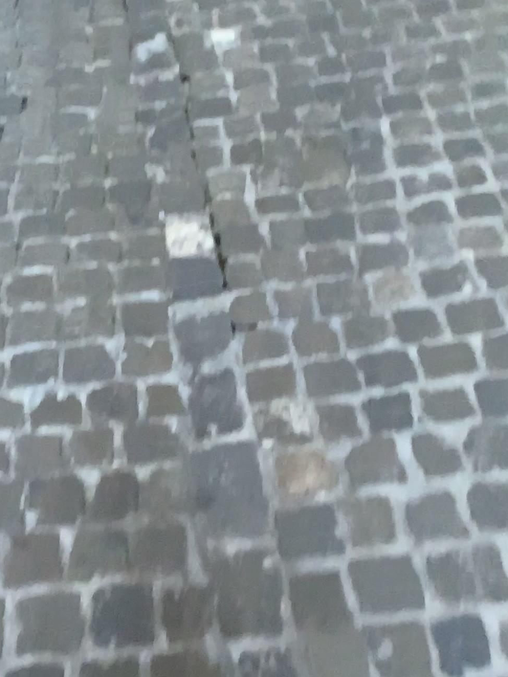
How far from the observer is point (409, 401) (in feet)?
4.87

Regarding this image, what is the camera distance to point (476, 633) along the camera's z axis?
1.18m

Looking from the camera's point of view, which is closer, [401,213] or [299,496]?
[299,496]

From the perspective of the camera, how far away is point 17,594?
1241 millimetres

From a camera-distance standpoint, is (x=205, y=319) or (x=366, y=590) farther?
(x=205, y=319)

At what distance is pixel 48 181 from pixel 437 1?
1.28 metres

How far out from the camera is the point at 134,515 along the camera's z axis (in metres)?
1.34

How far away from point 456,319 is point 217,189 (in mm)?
661

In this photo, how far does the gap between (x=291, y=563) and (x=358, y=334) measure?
50 centimetres

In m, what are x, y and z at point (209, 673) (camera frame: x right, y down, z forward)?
(-0.06, 0.48, 1.16)

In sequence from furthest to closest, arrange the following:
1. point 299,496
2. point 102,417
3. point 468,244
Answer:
point 468,244
point 102,417
point 299,496

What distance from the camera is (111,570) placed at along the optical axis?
4.18 feet

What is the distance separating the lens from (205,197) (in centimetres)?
194

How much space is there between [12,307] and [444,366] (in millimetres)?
867

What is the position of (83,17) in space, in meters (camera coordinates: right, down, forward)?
(-0.52, -0.98, 2.57)

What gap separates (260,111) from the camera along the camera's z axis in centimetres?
217

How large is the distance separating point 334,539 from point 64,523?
0.44 meters

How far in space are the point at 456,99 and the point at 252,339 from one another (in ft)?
3.13

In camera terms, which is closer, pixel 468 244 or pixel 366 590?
pixel 366 590

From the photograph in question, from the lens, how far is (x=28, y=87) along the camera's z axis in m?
2.30

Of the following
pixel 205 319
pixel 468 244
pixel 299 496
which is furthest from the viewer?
pixel 468 244

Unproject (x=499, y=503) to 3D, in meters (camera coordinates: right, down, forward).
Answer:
(0.39, 0.26, 1.32)

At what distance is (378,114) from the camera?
2121mm
